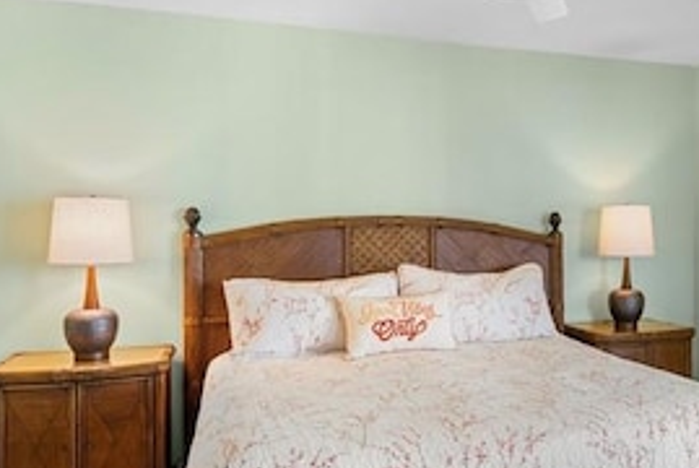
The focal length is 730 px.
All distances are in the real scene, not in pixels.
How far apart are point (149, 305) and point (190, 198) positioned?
580 millimetres

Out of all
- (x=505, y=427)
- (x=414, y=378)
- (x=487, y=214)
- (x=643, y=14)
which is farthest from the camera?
(x=487, y=214)

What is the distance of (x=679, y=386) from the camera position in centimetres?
243

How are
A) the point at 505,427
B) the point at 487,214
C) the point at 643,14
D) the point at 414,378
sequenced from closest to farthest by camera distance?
the point at 505,427 < the point at 414,378 < the point at 643,14 < the point at 487,214

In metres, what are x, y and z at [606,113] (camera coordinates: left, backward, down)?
(-1.67, -4.49, -0.79)

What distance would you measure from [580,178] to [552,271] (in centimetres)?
65

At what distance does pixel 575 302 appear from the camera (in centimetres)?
440

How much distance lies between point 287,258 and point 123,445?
3.88 feet

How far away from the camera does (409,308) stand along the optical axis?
3.44 m

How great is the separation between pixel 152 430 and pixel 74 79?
175 centimetres

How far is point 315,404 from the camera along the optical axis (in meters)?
2.48

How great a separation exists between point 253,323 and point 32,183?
4.22 feet

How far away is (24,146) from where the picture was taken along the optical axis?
398 cm

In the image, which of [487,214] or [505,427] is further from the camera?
[487,214]

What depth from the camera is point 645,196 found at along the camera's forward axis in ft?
14.9

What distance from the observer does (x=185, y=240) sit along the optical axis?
4.00 meters

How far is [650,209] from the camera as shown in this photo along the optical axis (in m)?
4.48

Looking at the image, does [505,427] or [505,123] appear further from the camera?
[505,123]

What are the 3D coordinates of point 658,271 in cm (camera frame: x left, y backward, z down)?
(-207, -454, 25)

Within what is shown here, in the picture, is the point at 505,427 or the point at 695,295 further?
the point at 695,295

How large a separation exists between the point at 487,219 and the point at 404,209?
510 mm

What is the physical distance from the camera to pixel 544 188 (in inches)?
173

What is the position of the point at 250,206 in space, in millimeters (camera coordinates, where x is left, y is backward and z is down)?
(476, -4114, -136)
